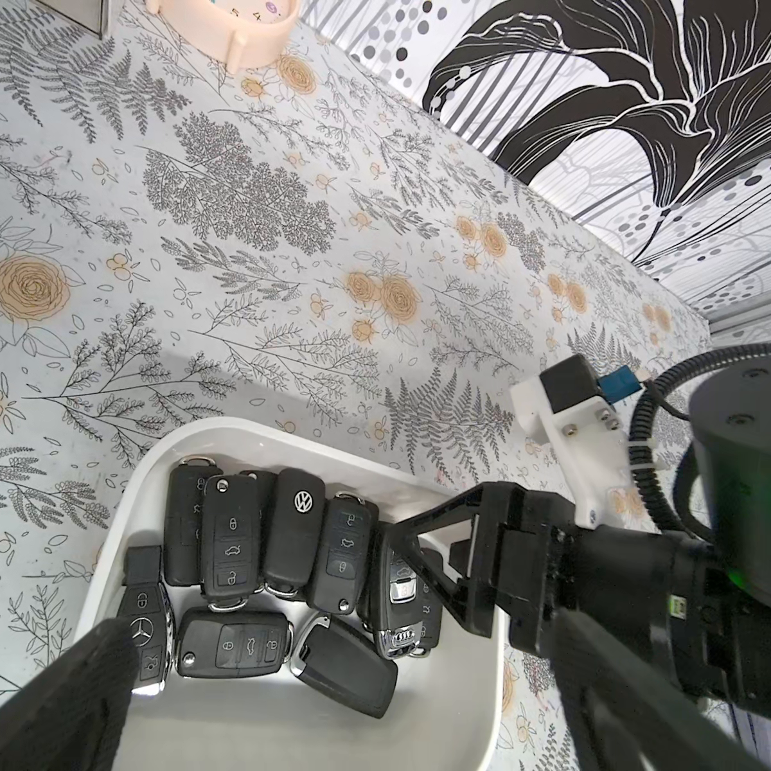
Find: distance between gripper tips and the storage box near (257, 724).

Roughly 22.6 centimetres

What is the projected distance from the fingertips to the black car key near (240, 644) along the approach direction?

Roughly 10.0 centimetres

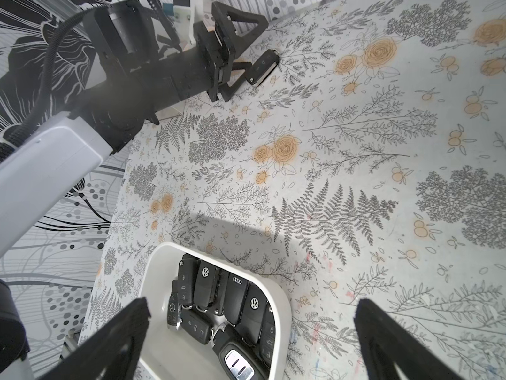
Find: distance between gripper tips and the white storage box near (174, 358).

Roughly 33.9 centimetres

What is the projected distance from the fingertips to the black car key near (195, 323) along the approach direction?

Roughly 15.0 centimetres

